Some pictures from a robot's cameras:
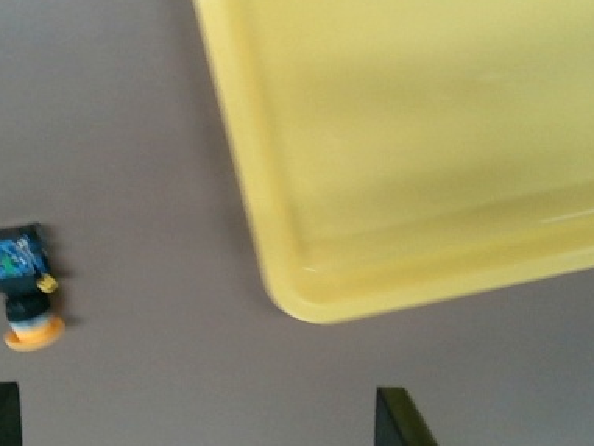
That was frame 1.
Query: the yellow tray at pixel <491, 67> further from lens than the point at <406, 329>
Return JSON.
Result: {"result": false}
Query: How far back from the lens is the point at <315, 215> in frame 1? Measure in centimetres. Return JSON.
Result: {"result_cm": 40.9}
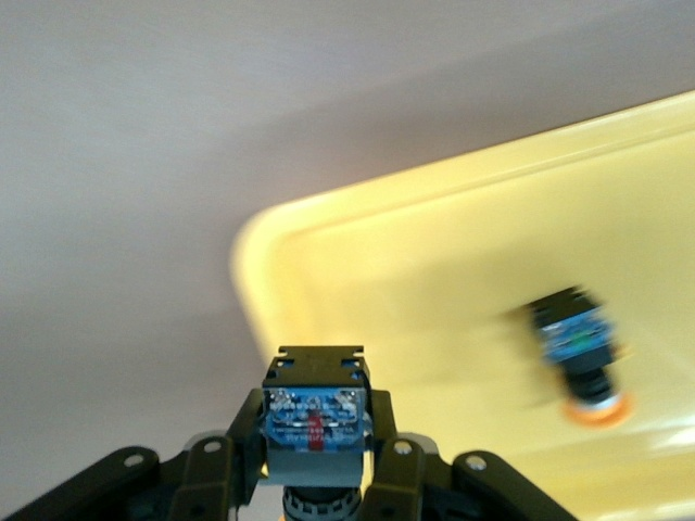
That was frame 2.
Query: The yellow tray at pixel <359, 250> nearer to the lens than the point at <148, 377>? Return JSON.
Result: {"result": true}
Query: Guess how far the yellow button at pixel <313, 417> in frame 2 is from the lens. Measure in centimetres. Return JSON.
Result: {"result_cm": 13.2}
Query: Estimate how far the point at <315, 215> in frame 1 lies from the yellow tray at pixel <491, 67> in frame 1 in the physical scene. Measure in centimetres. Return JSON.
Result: {"result_cm": 14.6}
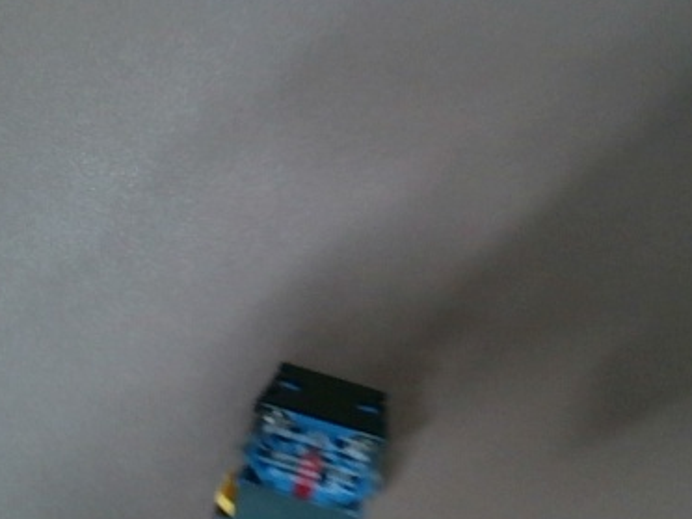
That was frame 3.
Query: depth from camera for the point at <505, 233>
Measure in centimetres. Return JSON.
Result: {"result_cm": 19.3}
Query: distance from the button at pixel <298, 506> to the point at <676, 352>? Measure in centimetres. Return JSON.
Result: {"result_cm": 11.0}
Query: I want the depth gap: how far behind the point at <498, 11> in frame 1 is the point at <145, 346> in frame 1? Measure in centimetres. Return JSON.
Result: {"result_cm": 6.7}
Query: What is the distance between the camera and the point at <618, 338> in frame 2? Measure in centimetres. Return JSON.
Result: {"result_cm": 25.9}
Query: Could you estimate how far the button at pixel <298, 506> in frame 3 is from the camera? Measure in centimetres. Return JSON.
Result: {"result_cm": 18.1}
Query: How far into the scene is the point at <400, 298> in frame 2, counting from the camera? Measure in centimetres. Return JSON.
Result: {"result_cm": 25.4}
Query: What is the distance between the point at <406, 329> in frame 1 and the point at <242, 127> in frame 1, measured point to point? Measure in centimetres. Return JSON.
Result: {"result_cm": 19.8}
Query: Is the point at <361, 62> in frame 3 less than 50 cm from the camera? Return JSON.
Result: {"result": true}
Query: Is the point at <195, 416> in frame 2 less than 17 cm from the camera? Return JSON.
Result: {"result": false}
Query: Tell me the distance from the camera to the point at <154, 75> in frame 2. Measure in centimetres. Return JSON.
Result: {"result_cm": 21.7}
